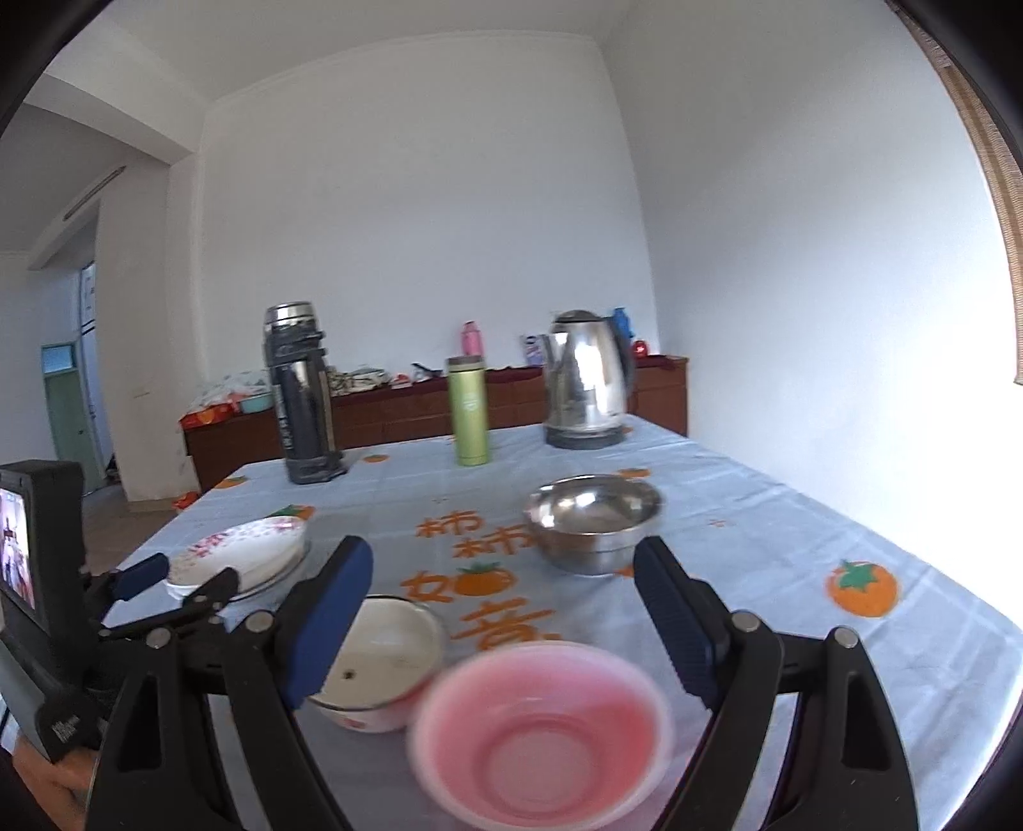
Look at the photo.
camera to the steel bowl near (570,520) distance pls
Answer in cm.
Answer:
Approximately 37 cm.
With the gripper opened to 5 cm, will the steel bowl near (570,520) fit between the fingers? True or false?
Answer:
False.
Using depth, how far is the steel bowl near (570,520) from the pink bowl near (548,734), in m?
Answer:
0.22 m
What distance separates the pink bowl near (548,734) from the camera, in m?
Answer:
I'd estimate 0.18 m.
